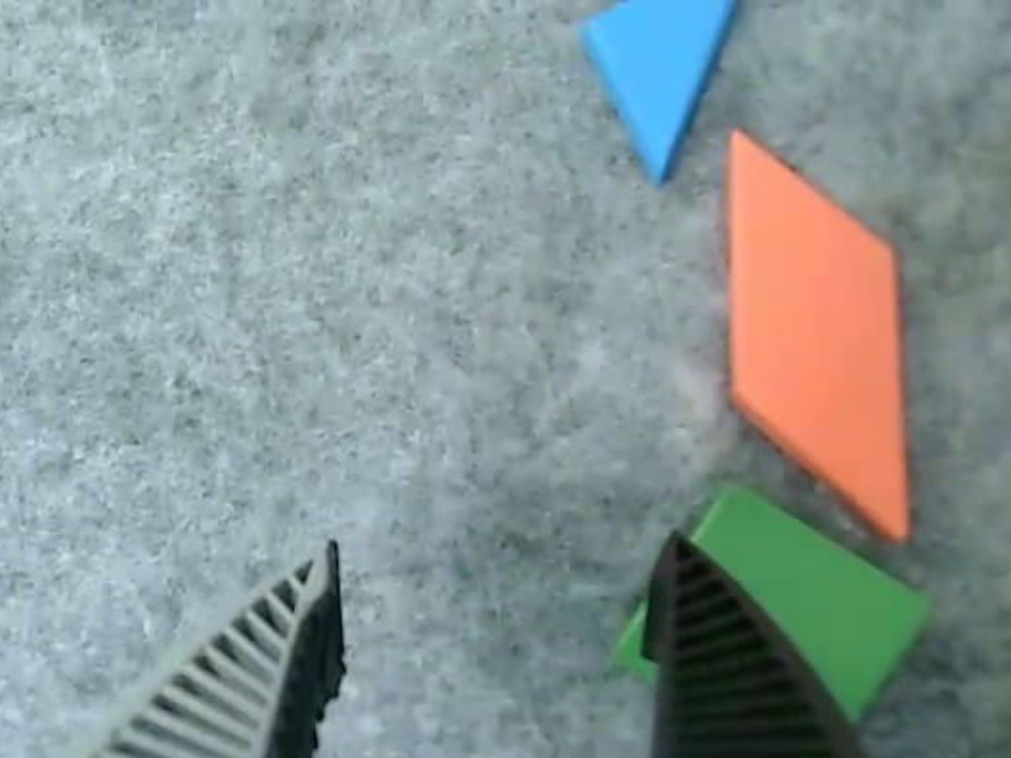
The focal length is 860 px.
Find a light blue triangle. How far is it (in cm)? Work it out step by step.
Location: (654, 48)
Endpoints: (587, 48), (699, 92)
Size in the image = sqrt((699 - 587)^2 + (92 - 48)^2) = 120 px
Actual size ≈ 2.3 cm
Distance = focal length * actual size / size in the image = 860 * 2.3 / 120 = 16.5 cm
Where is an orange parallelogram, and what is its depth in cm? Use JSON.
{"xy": [817, 363], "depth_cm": 14.3}
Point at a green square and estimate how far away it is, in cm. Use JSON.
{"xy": [849, 619], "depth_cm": 13.5}
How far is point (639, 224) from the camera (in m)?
0.162
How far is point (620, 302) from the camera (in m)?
0.160
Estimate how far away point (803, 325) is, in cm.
14.4
